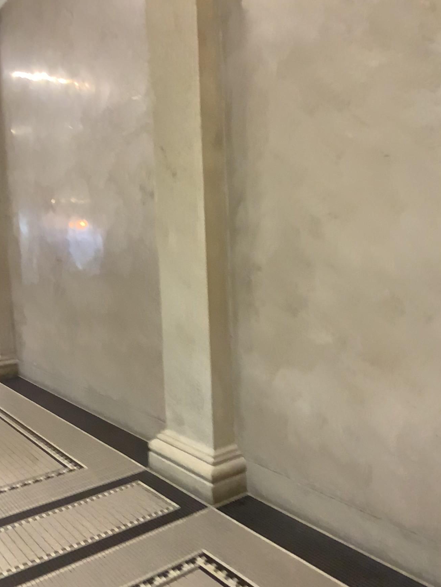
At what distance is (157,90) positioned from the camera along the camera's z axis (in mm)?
3443

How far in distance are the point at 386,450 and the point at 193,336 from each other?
134 cm

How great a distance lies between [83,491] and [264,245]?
1951 millimetres

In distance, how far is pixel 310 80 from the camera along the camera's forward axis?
2684 mm

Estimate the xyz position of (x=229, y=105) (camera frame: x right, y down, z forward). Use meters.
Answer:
(0.05, -1.10, 3.19)

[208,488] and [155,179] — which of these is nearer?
[208,488]

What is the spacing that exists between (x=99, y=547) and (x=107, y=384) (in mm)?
2116

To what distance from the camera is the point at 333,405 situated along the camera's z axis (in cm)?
276

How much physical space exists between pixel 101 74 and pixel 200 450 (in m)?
3.03

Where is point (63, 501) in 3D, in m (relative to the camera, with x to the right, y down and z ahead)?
(-0.97, 1.29, 3.34)

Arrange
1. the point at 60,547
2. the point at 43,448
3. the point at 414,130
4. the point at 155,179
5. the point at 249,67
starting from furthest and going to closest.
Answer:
the point at 43,448, the point at 155,179, the point at 249,67, the point at 60,547, the point at 414,130

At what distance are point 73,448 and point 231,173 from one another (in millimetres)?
2460

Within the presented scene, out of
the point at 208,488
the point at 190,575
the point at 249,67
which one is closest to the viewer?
the point at 190,575

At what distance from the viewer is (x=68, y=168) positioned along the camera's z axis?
4996 mm

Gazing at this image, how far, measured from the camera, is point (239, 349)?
10.9 feet

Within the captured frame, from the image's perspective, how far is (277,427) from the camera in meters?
3.10

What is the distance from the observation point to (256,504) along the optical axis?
3.22 m

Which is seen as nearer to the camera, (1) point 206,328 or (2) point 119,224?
(1) point 206,328

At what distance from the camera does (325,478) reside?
2845 millimetres

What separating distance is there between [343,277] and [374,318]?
25cm

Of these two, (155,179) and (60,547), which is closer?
(60,547)

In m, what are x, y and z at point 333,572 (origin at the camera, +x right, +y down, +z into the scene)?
(0.52, 1.30, 2.51)

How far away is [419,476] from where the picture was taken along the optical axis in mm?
2392
